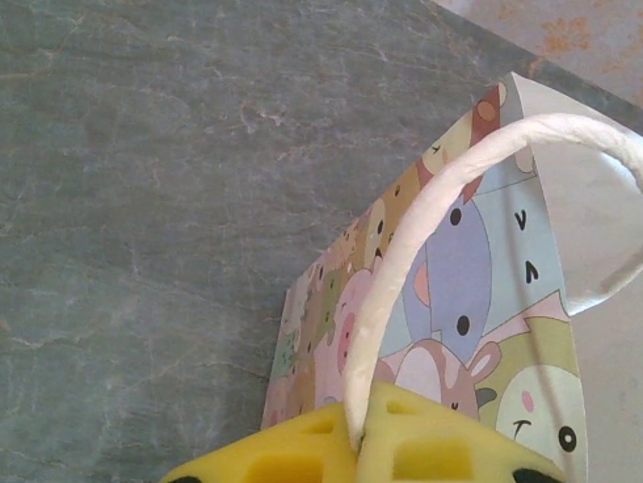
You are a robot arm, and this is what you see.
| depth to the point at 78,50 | 394 millimeters |
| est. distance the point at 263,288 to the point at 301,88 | 182 millimeters |
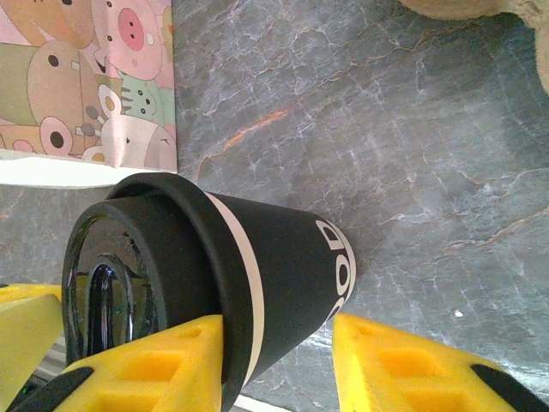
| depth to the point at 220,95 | 242 millimeters |
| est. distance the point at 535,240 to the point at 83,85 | 254 millimeters |
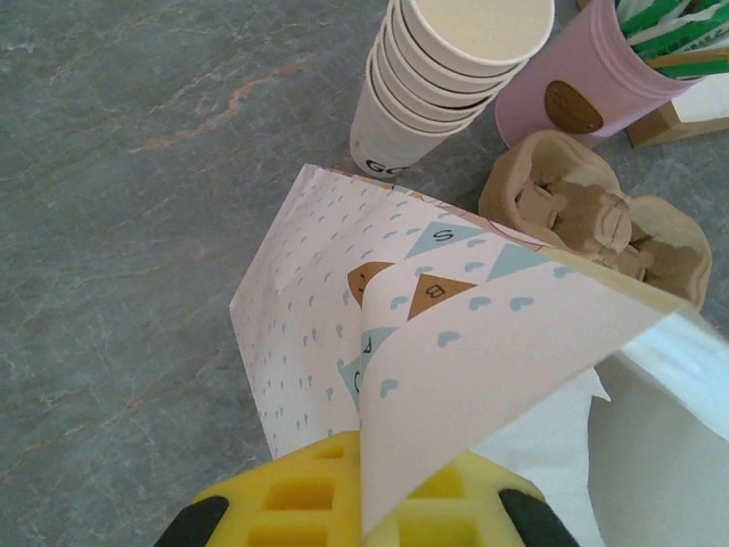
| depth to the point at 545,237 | 394 millimeters |
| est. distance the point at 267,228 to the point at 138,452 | 199 millimeters |
